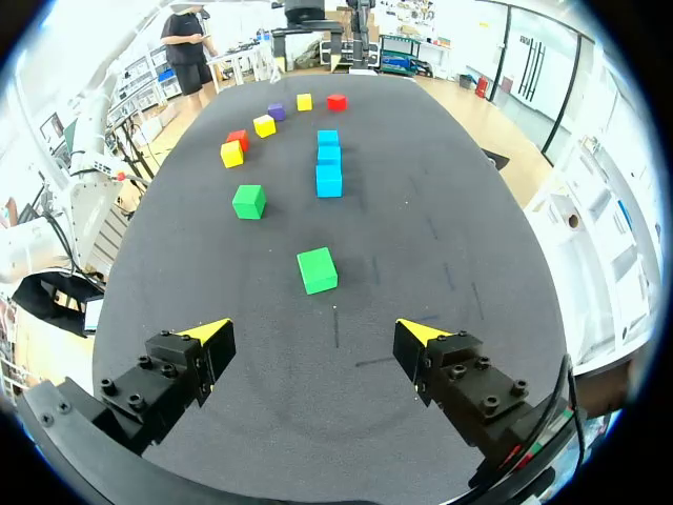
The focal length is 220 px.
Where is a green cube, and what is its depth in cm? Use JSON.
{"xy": [317, 265], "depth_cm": 19.7}
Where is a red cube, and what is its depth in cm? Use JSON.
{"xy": [239, 136], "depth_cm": 32.6}
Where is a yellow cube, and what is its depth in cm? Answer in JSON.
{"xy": [265, 125], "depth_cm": 35.3}
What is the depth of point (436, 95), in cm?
242.4
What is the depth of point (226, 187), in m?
0.300
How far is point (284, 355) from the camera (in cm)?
18.3
